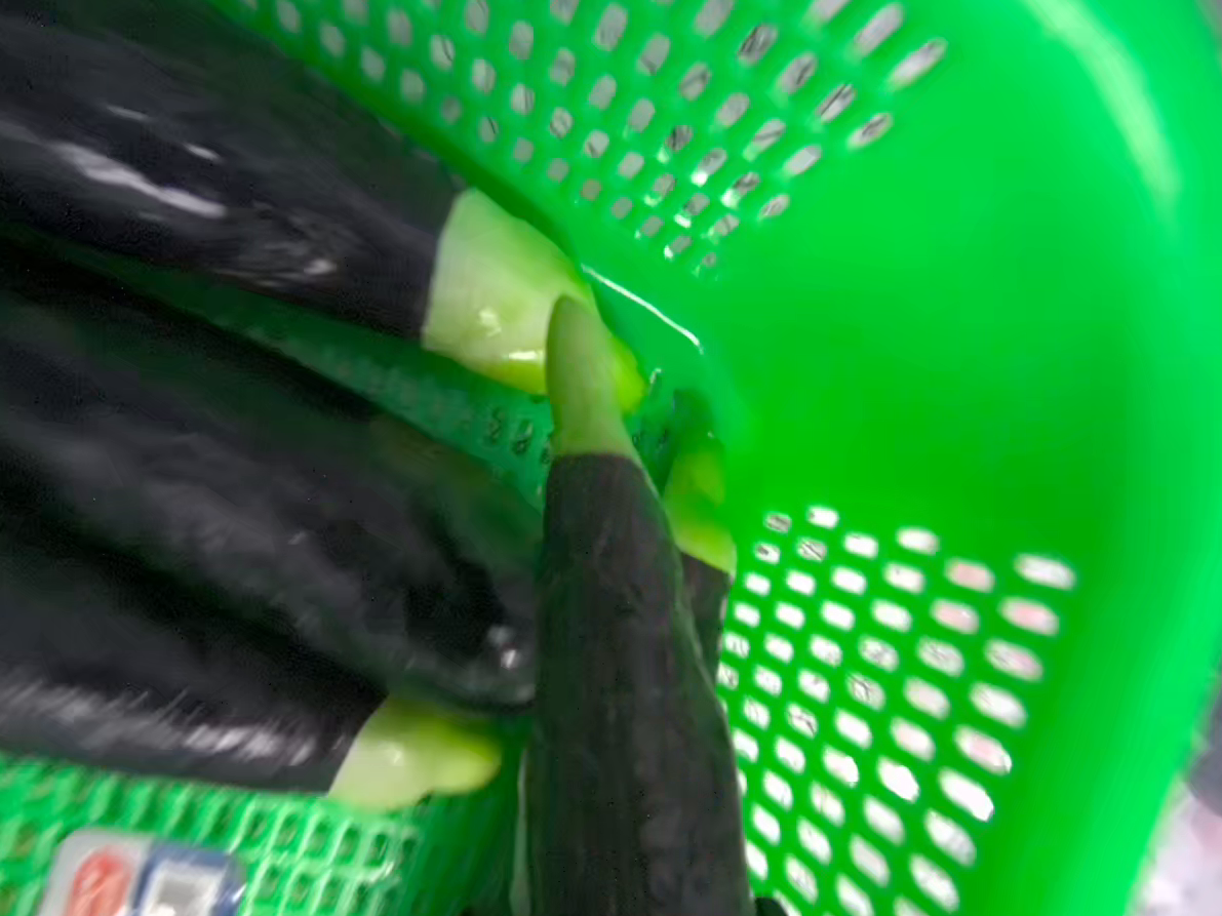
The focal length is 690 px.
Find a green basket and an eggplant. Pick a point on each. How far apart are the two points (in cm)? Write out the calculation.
Green basket: pixel (882, 156), depth ≈ 10.4 cm
Eggplant: pixel (158, 430), depth ≈ 10.1 cm
Offset in the image plane ≈ 11.3 cm
Depth offset = 10.4 - 10.1 = 0.3 cm
Straight-line distance = sqrt(offset in the image plane^2 + depth offset^2) = sqrt(11.3^2 + 0.3^2) = 11.3 cm
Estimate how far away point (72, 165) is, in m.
0.094
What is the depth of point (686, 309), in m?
0.148
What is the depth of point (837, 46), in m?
0.092
